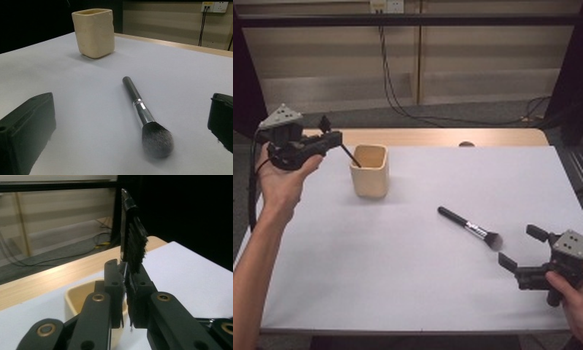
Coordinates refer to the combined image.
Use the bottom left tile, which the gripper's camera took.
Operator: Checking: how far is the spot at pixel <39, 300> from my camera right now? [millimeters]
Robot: 338 mm
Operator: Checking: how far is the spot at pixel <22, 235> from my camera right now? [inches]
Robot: 51.0 in
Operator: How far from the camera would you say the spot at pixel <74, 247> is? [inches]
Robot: 69.1 in
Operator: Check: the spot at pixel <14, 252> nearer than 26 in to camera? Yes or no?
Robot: no
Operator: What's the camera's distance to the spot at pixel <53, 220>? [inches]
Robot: 57.0 in
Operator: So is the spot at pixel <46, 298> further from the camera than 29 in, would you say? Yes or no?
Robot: no
